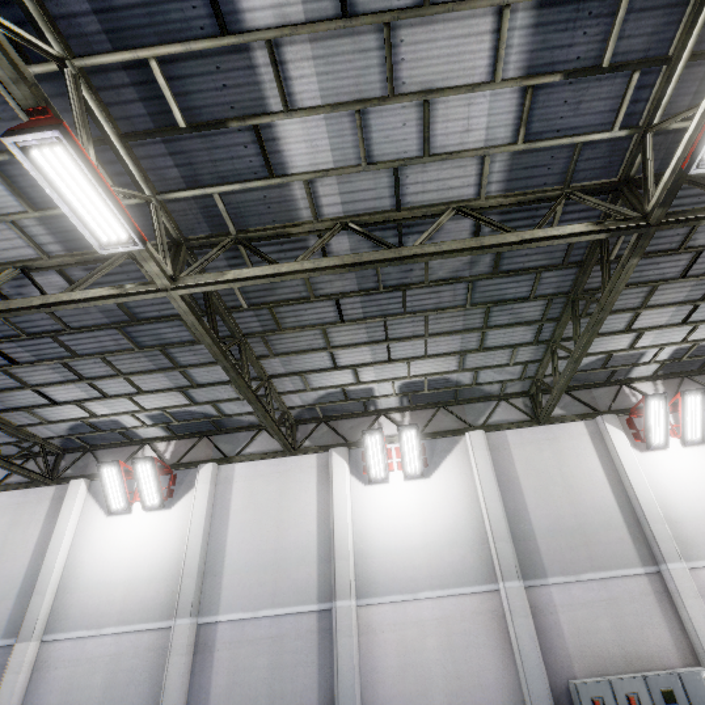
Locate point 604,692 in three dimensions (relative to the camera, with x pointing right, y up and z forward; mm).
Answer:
(5150, -6879, 8579)

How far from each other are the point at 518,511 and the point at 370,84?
10.6m

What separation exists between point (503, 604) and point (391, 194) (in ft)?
31.8

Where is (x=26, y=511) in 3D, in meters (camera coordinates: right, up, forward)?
(-9.66, -4.70, 13.37)

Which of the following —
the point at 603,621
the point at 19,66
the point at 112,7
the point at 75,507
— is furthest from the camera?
the point at 75,507

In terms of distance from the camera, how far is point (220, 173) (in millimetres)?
6375

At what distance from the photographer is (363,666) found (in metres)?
10.0

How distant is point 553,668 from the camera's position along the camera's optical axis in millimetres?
9415

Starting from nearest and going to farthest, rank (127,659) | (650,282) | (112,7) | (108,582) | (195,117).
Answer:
(112,7) < (195,117) < (650,282) < (127,659) < (108,582)

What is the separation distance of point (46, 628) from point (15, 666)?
83 centimetres

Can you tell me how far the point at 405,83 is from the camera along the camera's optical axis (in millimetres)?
5366

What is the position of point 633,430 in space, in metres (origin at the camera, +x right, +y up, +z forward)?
(8.21, -2.24, 11.86)

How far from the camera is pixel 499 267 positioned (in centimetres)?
836

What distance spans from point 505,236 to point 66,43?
6.15 metres

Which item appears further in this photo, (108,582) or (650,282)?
(108,582)

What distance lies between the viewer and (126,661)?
10.9 metres

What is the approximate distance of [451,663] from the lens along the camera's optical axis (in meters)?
9.77

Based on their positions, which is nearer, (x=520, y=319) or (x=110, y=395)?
(x=520, y=319)

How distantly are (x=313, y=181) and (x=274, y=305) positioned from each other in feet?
10.1

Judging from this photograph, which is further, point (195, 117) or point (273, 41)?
point (195, 117)

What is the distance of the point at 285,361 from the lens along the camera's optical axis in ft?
35.4

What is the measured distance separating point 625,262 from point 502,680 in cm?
926

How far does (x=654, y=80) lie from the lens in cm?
541
